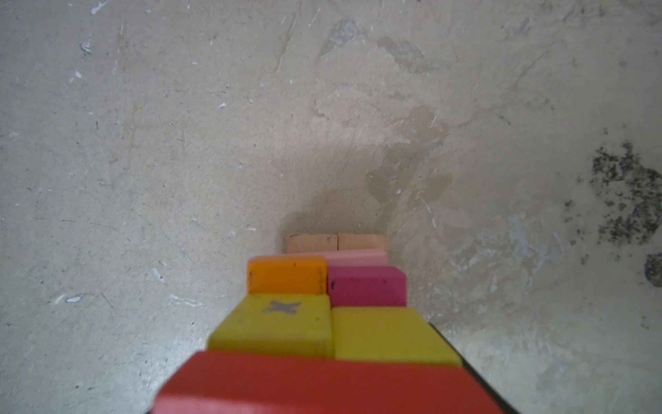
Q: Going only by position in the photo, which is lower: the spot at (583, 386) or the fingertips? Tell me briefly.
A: In the photo, the spot at (583, 386) appears lower than the fingertips.
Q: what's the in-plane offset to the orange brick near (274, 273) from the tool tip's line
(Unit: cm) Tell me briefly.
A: 1.9 centimeters left and 2.9 centimeters up, roughly.
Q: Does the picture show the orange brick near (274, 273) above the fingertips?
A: Yes.
